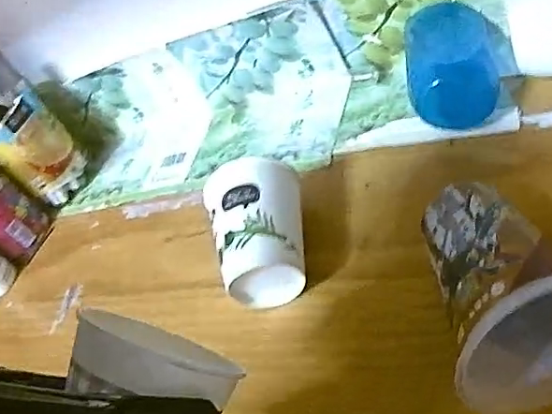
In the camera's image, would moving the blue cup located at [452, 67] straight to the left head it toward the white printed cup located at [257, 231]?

yes

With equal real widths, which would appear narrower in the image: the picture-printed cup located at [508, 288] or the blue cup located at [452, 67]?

the blue cup

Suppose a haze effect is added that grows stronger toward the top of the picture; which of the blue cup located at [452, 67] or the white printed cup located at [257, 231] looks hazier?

the blue cup

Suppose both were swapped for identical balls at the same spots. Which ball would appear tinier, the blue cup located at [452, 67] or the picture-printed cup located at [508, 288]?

the blue cup

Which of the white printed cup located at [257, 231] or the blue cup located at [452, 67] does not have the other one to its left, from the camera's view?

the white printed cup

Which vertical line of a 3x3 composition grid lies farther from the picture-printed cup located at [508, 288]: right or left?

left

